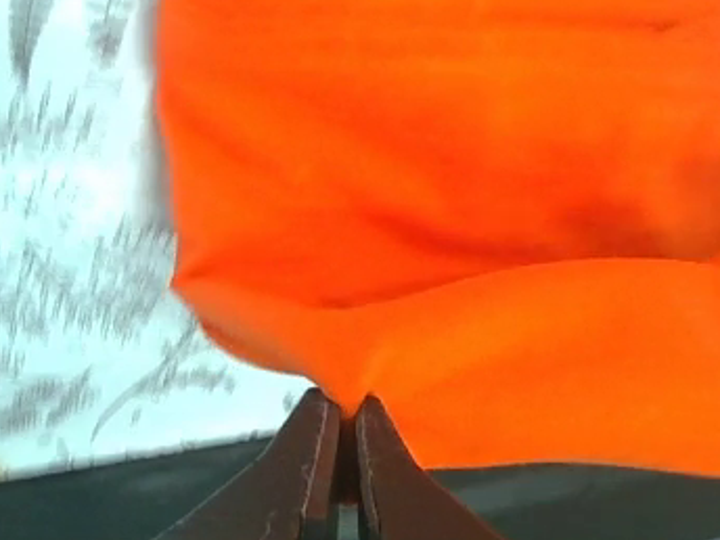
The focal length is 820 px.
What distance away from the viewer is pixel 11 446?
26.3 centimetres

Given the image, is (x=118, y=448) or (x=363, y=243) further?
(x=118, y=448)

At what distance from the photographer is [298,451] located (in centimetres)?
10.8

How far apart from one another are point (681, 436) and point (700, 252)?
0.478 feet

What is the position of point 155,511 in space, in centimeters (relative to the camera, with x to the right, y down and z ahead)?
(-7.5, 8.8, 29.5)

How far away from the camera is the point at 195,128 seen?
22.6cm

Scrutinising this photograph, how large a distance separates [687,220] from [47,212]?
8.34 inches

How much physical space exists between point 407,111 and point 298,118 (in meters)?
0.032

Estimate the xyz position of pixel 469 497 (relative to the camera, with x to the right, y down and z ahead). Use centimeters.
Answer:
(4.6, 9.6, 34.2)

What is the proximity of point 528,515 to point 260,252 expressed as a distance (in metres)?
0.202

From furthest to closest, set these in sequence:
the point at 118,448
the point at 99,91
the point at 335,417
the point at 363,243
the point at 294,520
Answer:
1. the point at 118,448
2. the point at 363,243
3. the point at 99,91
4. the point at 335,417
5. the point at 294,520

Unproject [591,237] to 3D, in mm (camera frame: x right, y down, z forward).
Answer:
(78, -11, 277)

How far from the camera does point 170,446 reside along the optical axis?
0.933ft

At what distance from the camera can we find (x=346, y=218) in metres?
0.242

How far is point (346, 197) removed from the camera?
0.790 feet

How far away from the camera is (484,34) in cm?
24.5

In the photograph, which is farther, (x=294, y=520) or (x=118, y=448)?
(x=118, y=448)

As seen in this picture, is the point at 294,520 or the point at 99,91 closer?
the point at 294,520

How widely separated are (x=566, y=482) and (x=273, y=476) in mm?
291

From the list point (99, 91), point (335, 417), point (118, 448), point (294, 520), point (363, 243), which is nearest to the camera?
point (294, 520)

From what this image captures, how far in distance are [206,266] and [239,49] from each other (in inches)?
2.37

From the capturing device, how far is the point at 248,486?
0.315 feet

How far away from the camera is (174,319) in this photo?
26.3cm
